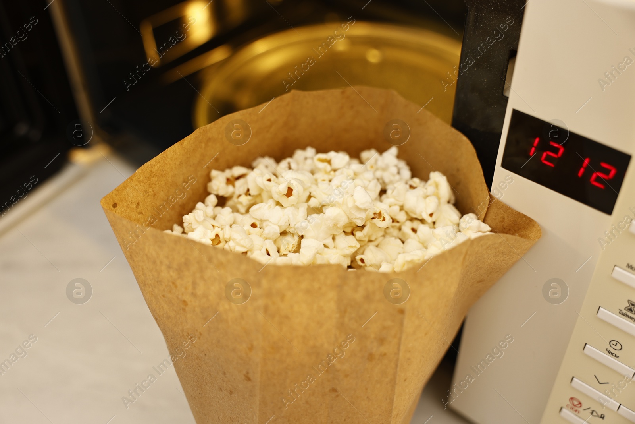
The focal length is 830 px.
Going by longest dimension, the larger of the microwave button located at [594, 393] and the digital display located at [564, 161] is the digital display.
In camera coordinates, the microwave button located at [594, 393] has a depth of 42cm.
The range from the camera to the digital display located at [564, 161] is 38cm.
